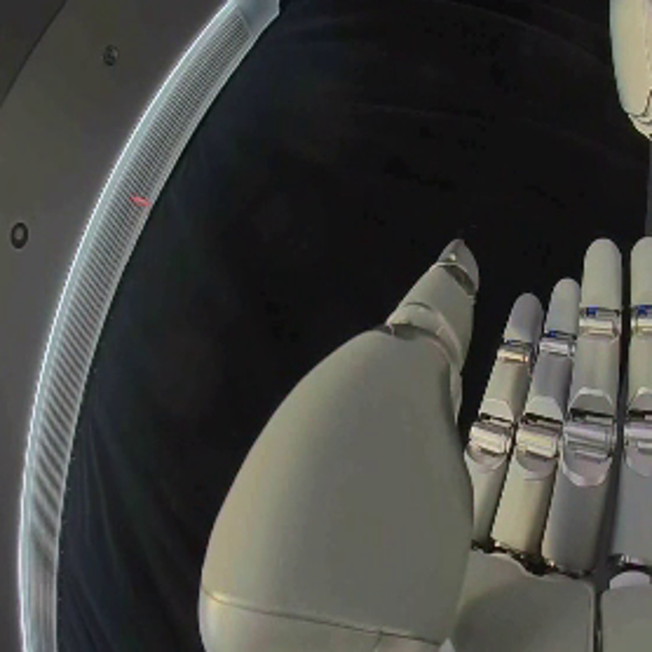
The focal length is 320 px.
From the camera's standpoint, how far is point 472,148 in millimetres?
584

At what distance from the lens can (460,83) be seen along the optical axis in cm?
64.6

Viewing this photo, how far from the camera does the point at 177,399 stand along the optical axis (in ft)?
2.383

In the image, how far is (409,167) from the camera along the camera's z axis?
0.630 metres

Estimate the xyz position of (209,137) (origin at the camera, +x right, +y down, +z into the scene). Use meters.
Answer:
(-0.405, -0.489, 1.000)

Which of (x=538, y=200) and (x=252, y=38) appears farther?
(x=252, y=38)

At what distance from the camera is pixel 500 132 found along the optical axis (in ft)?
1.868

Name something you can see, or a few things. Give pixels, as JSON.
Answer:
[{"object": "flat palm", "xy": [564, 503]}]

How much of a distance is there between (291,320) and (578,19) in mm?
1025

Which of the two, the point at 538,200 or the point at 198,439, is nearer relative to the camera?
the point at 538,200

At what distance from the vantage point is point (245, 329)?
0.684 metres

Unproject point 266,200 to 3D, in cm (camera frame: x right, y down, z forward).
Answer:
(-15.1, -23.9, 76.8)

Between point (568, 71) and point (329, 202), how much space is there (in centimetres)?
64.2

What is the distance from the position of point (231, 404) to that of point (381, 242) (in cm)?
39.4

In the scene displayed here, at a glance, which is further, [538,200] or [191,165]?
[191,165]

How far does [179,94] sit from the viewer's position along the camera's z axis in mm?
1056

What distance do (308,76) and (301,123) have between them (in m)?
0.175

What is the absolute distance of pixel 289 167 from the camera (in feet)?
2.524
